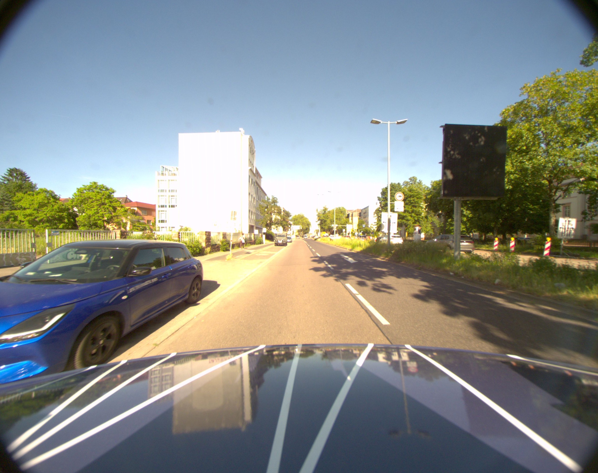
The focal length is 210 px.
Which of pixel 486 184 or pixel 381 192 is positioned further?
pixel 381 192

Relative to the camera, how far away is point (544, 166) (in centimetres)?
1614

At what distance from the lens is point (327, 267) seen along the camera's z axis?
418 inches

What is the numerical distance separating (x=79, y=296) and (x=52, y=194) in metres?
72.0

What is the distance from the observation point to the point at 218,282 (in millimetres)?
7671

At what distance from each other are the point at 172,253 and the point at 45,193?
72.9 metres

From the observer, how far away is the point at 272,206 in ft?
159

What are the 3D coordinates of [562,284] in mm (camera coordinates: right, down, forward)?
(6214, 1071, 4966)

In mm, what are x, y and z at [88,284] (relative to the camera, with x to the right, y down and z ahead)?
(-2796, 597, 2775)

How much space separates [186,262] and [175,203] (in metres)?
54.4

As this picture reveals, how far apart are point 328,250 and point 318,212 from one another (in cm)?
3972

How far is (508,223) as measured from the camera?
1147 inches

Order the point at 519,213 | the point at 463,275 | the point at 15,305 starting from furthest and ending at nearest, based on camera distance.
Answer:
the point at 519,213, the point at 463,275, the point at 15,305

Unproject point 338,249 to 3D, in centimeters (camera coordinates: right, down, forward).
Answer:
(419, 113, 2276)

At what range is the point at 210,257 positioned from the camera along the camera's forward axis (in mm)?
14842

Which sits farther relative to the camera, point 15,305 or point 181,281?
point 181,281

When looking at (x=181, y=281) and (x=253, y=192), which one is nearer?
(x=181, y=281)

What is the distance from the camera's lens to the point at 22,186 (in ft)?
161

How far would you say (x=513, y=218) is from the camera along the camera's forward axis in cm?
2951

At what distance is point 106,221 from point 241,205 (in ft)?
114

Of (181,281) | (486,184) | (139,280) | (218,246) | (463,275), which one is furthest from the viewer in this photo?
(218,246)

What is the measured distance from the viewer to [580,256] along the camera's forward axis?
1594 cm

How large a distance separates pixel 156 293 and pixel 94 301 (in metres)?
1.01
